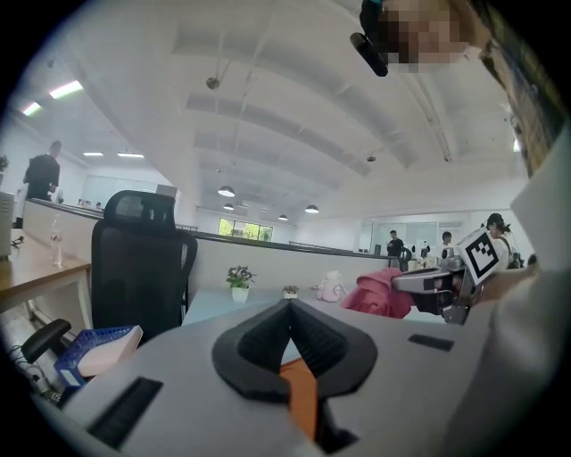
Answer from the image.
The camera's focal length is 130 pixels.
**How far would I have to move to get from pixel column 256, row 220 to pixel column 338, row 168 in a straight line? Use cm. Return JSON.**
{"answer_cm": 368}

**Between pixel column 338, row 168 and pixel column 256, row 220, which is at greater depth? Return JSON.**
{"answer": "pixel column 256, row 220"}

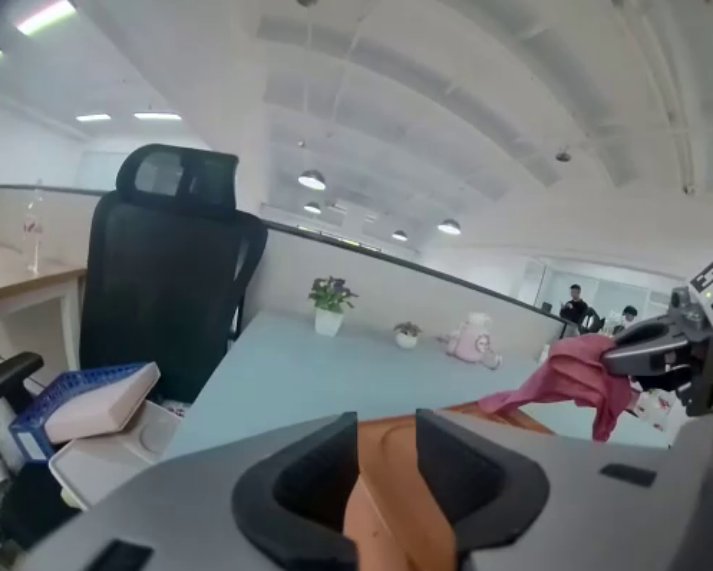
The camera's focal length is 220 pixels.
**How far would I have to move to get from pixel column 524, row 134 to pixel column 260, row 356 in a straight line? Use cm. Return JSON.**
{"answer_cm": 421}

**Between pixel column 535, row 168 and pixel column 419, row 218, which is at greater depth? Return JSON.**
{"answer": "pixel column 419, row 218"}

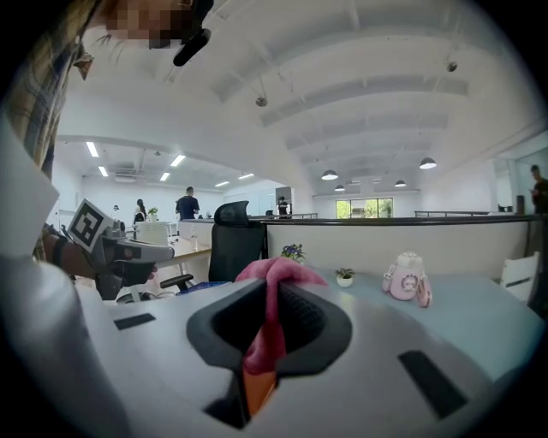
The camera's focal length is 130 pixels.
**How far would I have to move to get from pixel column 338, row 151 to pixel column 216, row 142 in a straight line? Use cm. Return JSON.**
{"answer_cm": 390}

**Between pixel column 308, row 178 and pixel column 224, row 118, which is at greater depth? Return JSON.**
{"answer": "pixel column 308, row 178"}

